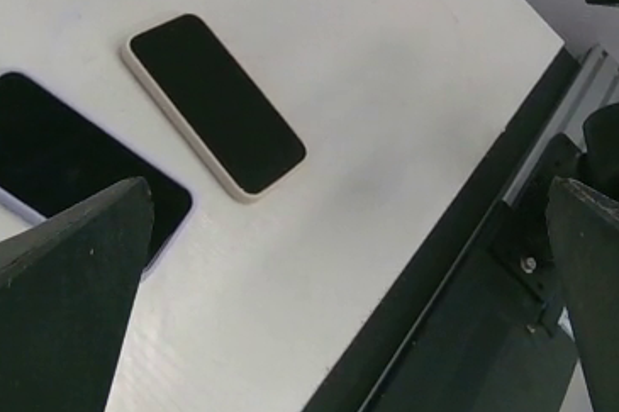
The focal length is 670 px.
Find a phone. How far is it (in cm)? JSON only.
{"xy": [184, 65], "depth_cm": 49.0}
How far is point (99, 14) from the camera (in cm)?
48.8
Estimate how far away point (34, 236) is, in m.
0.110
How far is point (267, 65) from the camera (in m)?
0.543
